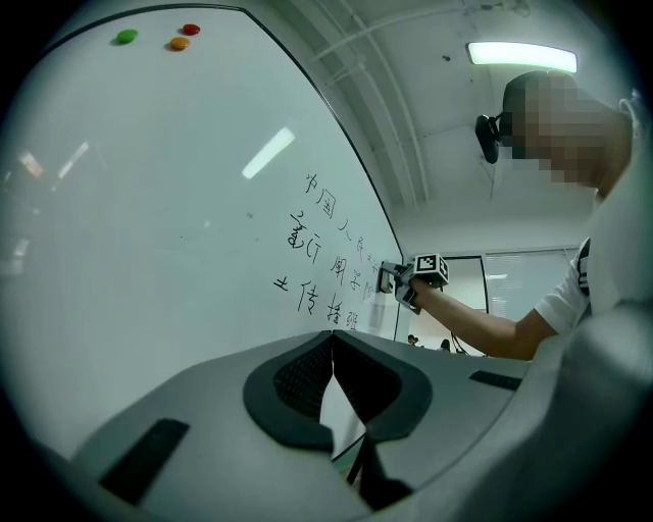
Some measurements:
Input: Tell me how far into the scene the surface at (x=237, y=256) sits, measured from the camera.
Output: 15.2 centimeters
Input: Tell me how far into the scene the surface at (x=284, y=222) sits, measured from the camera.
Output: 20.5 centimeters
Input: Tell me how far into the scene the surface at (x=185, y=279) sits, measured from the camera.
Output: 10.8 centimeters
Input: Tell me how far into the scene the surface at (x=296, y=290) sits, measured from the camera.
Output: 21.6 centimeters
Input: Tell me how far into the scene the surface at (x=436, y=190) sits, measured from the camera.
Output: 212.3 centimeters
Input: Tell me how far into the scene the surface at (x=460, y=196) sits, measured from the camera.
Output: 194.8 centimeters
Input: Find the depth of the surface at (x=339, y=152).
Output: 34.6 centimeters
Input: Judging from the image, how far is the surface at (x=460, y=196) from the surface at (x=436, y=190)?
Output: 42.2 centimeters
